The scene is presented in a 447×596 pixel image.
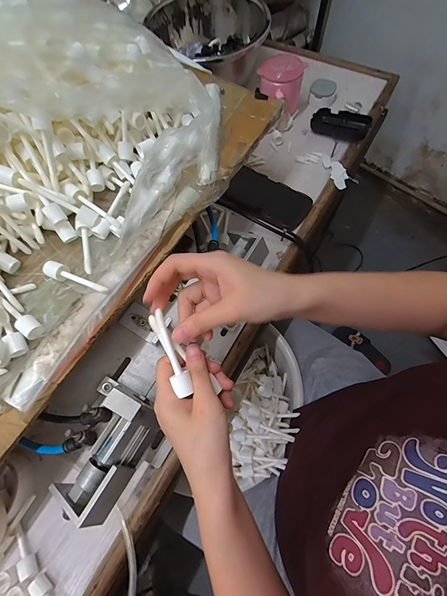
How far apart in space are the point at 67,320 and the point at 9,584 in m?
0.31

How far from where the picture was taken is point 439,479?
206 mm

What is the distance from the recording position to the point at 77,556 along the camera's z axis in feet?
1.15

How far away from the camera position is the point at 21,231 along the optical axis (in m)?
0.34

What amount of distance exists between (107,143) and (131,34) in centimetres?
14.6

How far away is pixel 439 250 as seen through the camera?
1.32 meters

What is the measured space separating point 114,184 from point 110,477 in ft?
1.13

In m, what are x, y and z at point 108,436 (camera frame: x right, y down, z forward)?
(-0.124, 0.150, 0.312)

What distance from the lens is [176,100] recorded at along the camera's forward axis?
0.38m

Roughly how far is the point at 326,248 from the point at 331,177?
84.5cm

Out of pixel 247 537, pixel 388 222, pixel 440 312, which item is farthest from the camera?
pixel 388 222

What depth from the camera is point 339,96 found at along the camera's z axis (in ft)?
2.08

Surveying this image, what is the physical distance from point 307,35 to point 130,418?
1589 mm

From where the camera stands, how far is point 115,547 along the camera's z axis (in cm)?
34.7

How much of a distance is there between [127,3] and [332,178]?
2.406ft

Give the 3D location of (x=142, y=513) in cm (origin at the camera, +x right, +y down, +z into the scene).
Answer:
(-9.9, 26.5, 35.7)

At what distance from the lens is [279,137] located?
1.930 feet

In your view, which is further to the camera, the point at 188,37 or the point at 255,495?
the point at 188,37

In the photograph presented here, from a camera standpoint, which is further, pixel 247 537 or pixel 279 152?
pixel 279 152

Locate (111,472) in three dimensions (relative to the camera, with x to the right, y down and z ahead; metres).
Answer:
(-0.116, 0.180, 0.299)

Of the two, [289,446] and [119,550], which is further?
[289,446]

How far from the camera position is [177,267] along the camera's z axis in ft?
0.85

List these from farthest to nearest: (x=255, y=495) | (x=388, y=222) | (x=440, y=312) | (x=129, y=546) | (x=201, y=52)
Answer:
(x=388, y=222) > (x=201, y=52) > (x=255, y=495) > (x=129, y=546) > (x=440, y=312)
